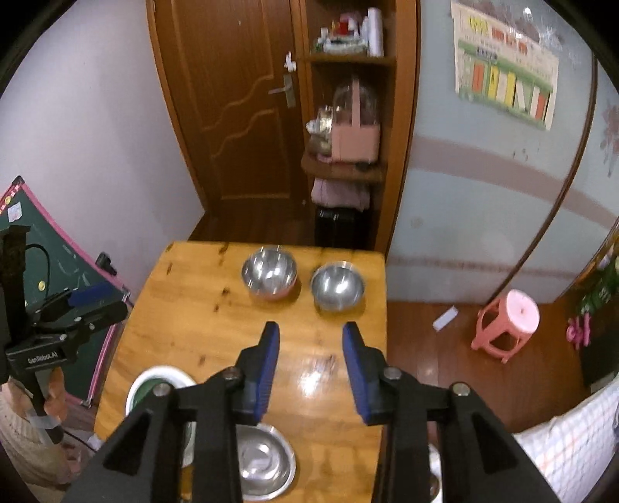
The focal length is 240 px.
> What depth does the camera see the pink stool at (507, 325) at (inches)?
31.7 inches
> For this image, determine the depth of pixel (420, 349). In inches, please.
42.2 inches
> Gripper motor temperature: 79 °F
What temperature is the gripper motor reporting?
The gripper motor is reporting 79 °F.
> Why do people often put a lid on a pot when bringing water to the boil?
A lid traps heat and steam, so the water boils sooner.
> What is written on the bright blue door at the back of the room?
The door at the back is brown rather than bright blue, and no writing can be seen on it.
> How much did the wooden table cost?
The photo gives no way to tell what the table cost.
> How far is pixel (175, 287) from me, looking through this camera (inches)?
22.6 inches
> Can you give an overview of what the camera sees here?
The view looks down into a home room with a wooden table holding several bowls, and dark gripper jaws reach in from the bottom. Behind the table are a brown door, shelves and pale sliding panels. A second hand-held device and a green board are at the left.
